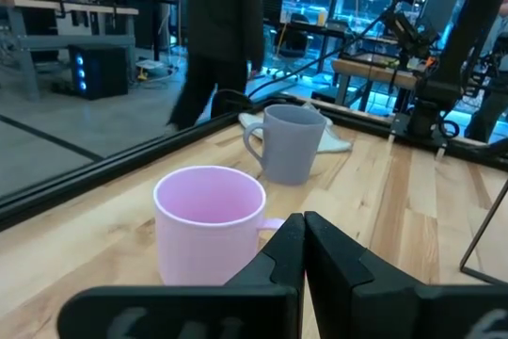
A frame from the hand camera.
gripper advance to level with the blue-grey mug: 300 millimetres
